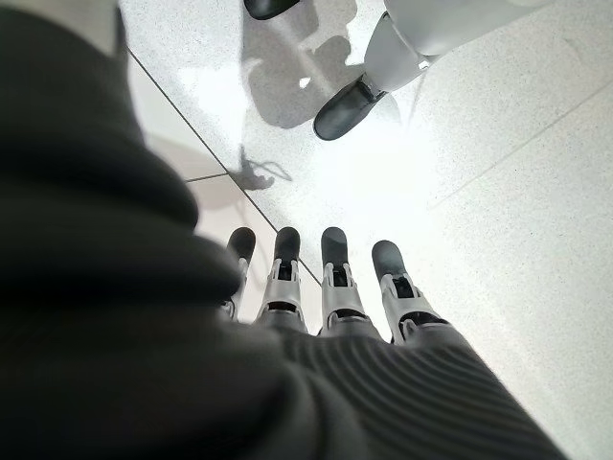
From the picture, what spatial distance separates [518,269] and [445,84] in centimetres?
35.5

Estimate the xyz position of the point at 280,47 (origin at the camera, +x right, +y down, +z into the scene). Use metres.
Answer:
(-0.005, -0.316, 0.487)

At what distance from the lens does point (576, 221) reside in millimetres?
496

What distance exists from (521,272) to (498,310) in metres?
0.082

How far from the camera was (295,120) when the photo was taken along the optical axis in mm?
504

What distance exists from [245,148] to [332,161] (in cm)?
16.0

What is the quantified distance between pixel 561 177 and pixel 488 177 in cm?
12.4

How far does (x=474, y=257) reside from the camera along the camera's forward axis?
52.1 cm

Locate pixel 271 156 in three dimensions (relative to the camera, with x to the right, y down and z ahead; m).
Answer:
(-0.021, -0.138, 0.518)

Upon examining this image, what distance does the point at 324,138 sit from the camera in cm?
49.6

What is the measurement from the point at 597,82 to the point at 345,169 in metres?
0.430

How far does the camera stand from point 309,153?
51.3cm

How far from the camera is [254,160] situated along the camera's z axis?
20.48 inches

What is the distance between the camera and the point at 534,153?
481mm

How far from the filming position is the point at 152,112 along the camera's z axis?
371 millimetres

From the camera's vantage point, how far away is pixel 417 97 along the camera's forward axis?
0.480 metres

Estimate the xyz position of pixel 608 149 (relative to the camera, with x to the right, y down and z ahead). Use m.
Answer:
(0.555, -0.140, 0.467)

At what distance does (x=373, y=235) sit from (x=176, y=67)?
0.464 meters
